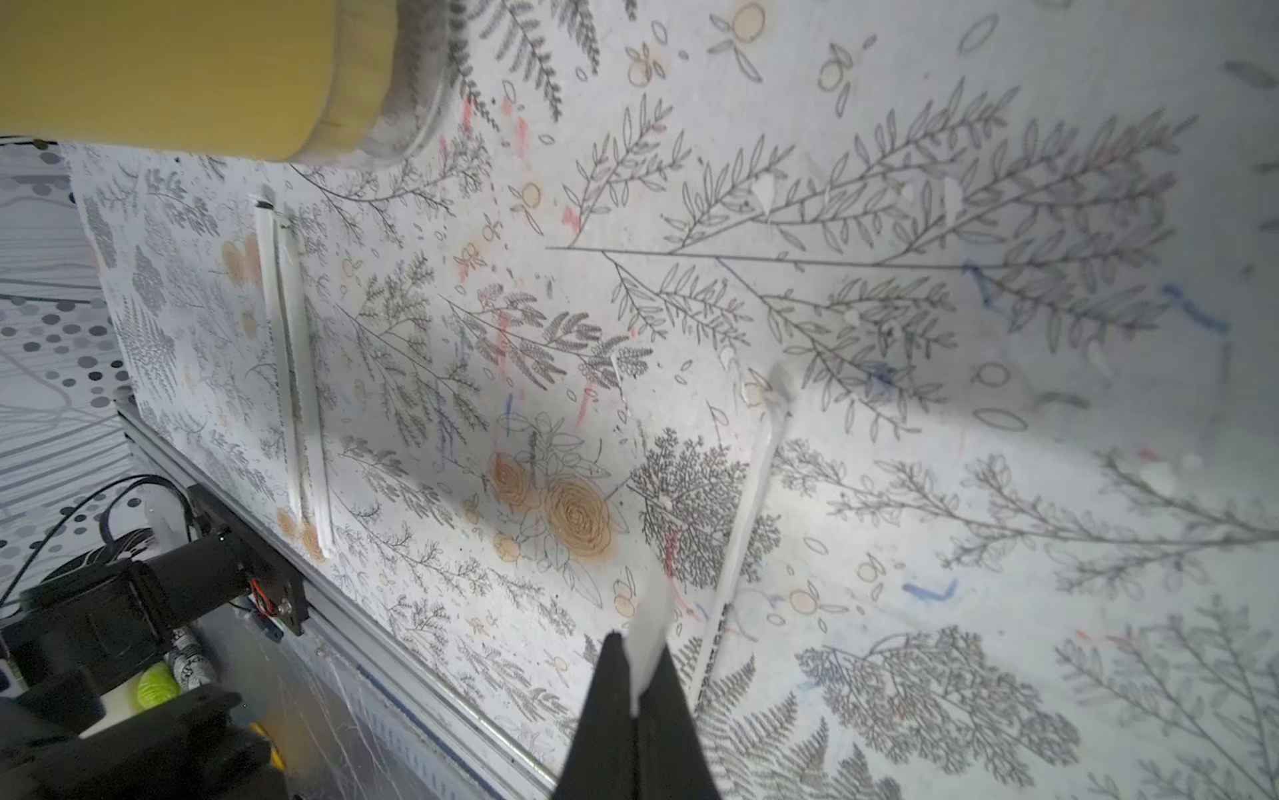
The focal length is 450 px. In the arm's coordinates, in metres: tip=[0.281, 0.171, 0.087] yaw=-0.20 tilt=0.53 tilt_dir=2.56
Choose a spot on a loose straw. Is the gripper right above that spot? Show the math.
Loose straw: at (751, 513)
Where the gripper would land: (733, 508)
Error right in the image ≈ 0.007 m
Error up in the image ≈ 0.000 m
Image right, in the arm's axes = (cos(yaw), sin(yaw)) = (cos(-0.20), sin(-0.20)) = (0.980, -0.199)
Image up, in the arm's axes = (-sin(yaw), cos(yaw)) = (0.199, 0.980)
Move = error right × image right + error up × image up = 0.007 × (0.980, -0.199) + 0.000 × (0.199, 0.980) = (0.007, -0.001) m
New position = tip + move = (0.281, 0.171) + (0.007, -0.001) = (0.288, 0.170) m
Distance to move = √(0.007² + (-0.001)²) = 0.007 m
Lined up (within 0.02 m)? 0.007 < 0.02, so yes
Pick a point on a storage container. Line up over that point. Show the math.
Storage container: at (174, 69)
Where the gripper would land: (733, 508)
Error right in the image ≈ -0.129 m
Error up in the image ≈ 0.120 m
Image right, in the arm's axes = (cos(yaw), sin(yaw)) = (cos(-0.20), sin(-0.20)) = (0.980, -0.199)
Image up, in the arm's axes = (-sin(yaw), cos(yaw)) = (0.199, 0.980)
Move = error right × image right + error up × image up = -0.129 × (0.980, -0.199) + 0.120 × (0.199, 0.980) = (-0.103, 0.143) m
New position = tip + move = (0.281, 0.171) + (-0.103, 0.143) = (0.178, 0.314) m
Distance to move = √((-0.103)² + 0.143²) = 0.176 m
Already lined up (within 0.02 m)? 0.176 ≥ 0.02, so no
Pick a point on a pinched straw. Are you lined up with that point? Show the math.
Pinched straw: at (650, 623)
Where the gripper would land: (733, 508)
Error right in the image ≈ 0.003 m
Error up in the image ≈ 0.007 m, ignoring height (the point only appears below the landing spot because of the viewpoint)
Image right, in the arm's axes = (cos(yaw), sin(yaw)) = (cos(-0.20), sin(-0.20)) = (0.980, -0.199)
Image up, in the arm's axes = (-sin(yaw), cos(yaw)) = (0.199, 0.980)
Move = error right × image right + error up × image up = 0.003 × (0.980, -0.199) + 0.007 × (0.199, 0.980) = (0.004, 0.006) m
New position = tip + move = (0.281, 0.171) + (0.004, 0.006) = (0.285, 0.177) m
Distance to move = √(0.004² + 0.006²) = 0.007 m
Lined up (within 0.02 m)? 0.007 < 0.02, so yes
